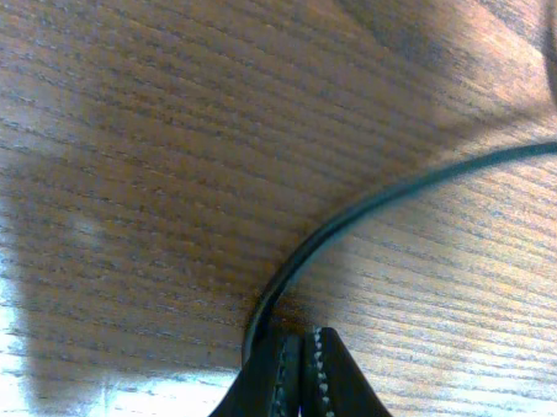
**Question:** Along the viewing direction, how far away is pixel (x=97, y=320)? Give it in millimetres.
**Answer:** 85mm

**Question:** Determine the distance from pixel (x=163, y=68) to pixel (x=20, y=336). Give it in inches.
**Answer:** 2.4in

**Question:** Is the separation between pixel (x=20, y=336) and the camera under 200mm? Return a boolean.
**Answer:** true

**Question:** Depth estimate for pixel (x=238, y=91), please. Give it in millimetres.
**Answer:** 82mm

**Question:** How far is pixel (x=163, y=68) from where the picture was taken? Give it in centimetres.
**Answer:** 7.8cm

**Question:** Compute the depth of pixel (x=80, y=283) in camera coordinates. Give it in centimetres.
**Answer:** 8.2cm

